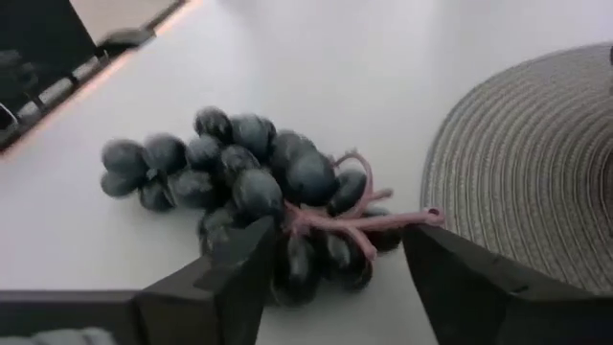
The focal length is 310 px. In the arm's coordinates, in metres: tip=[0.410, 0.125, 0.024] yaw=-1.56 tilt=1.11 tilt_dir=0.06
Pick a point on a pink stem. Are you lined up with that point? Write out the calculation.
Pink stem: at (369, 222)
Where the gripper would land, going straight down: (337, 226)
Offset right in the picture ≈ 0.011 m
Offset up in the picture ≈ 0.000 m
Picture right, in the arm's axes = (cos(yaw), sin(yaw)) = (cos(-1.56), sin(-1.56)) = (0.011, -1.000)
Picture up, in the arm's axes = (-sin(yaw), cos(yaw)) = (1.000, 0.011)
Move = offset right · picture right + offset up · picture up = 0.011 · (0.011, -1.000) + 0.000 · (1.000, 0.011) = (0.000, -0.011) m
New position = tip + move = (0.410, 0.125) + (0.000, -0.011) = (0.410, 0.114) m
Distance to move = √(0.000² + (-0.011)²) = 0.011 m
Lined up (within 0.02 m)? 0.011 < 0.02, so yes
